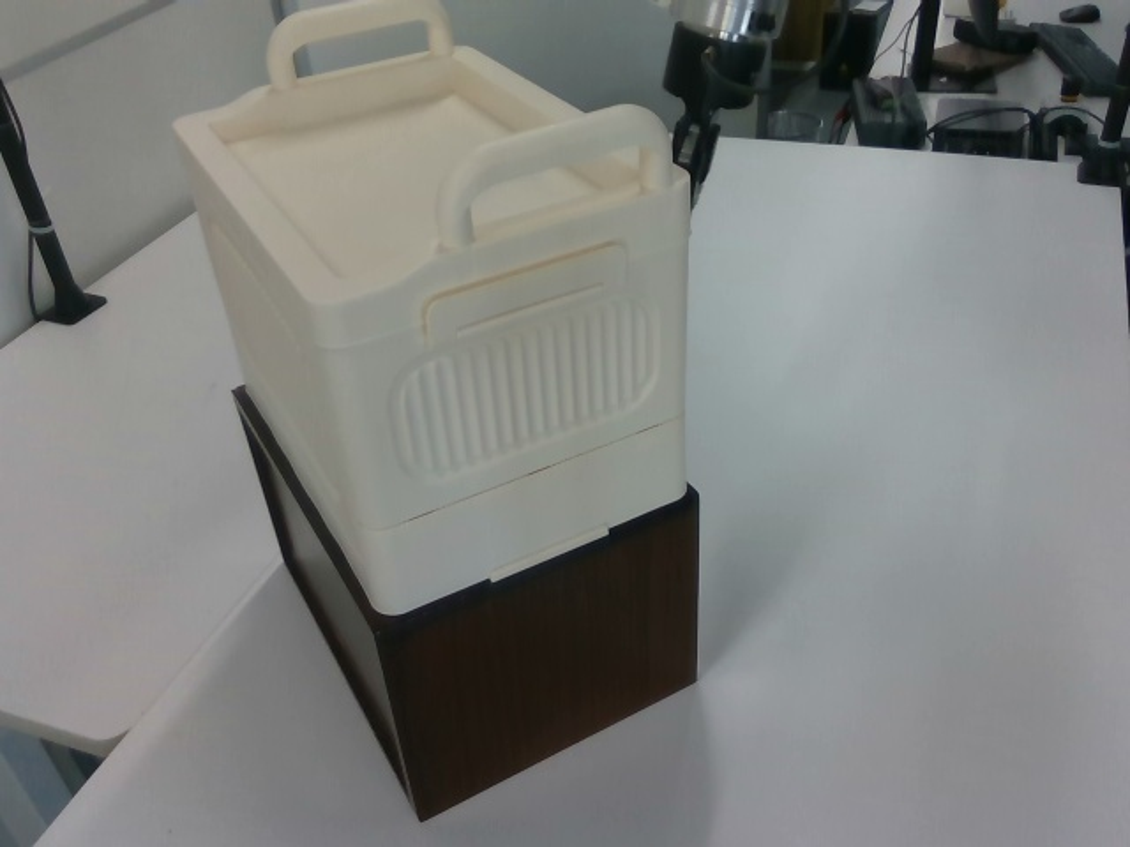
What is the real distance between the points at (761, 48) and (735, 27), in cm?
5.3
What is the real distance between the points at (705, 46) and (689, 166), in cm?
9.0
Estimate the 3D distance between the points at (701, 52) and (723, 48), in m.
0.016
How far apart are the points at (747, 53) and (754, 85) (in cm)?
3.1
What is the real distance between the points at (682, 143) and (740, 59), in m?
0.077
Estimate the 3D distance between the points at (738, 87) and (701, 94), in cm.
3.0
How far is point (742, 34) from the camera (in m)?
0.824
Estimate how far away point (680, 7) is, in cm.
82.4
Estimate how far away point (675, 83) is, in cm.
84.9
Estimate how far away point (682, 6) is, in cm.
82.2
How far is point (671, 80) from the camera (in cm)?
85.2
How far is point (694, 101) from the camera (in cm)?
84.3
